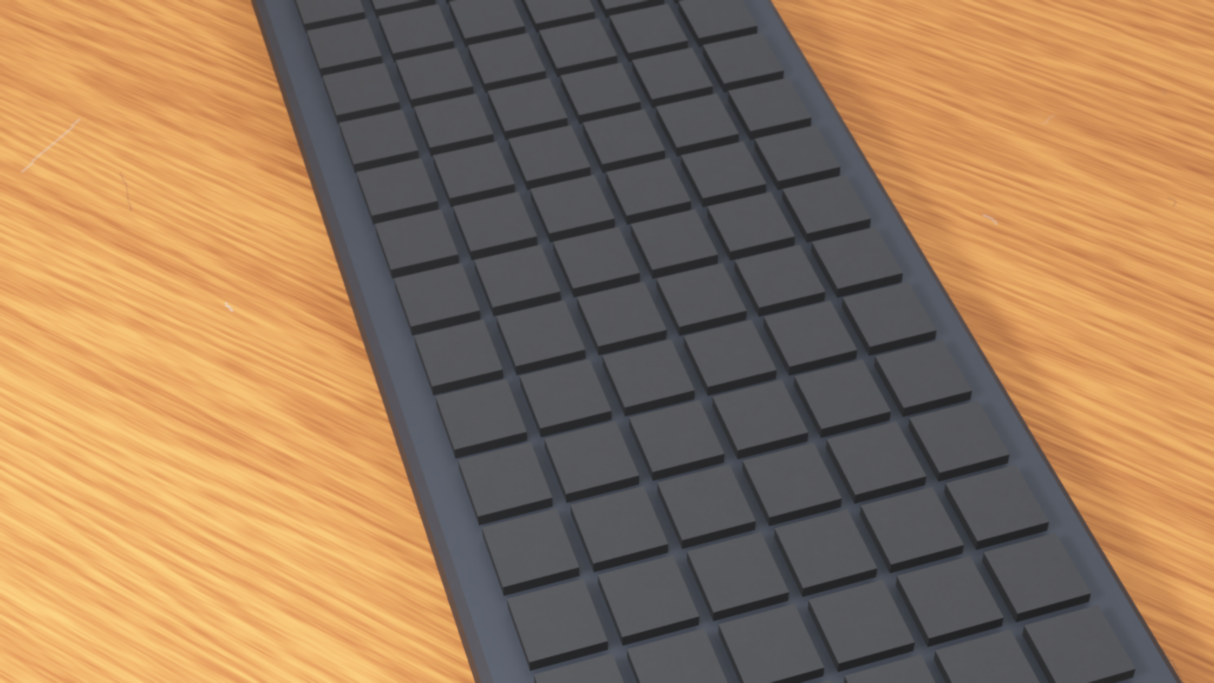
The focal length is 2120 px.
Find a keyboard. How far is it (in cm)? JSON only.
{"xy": [677, 359], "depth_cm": 46.6}
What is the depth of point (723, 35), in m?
0.545
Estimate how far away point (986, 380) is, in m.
0.465
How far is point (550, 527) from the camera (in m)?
0.435
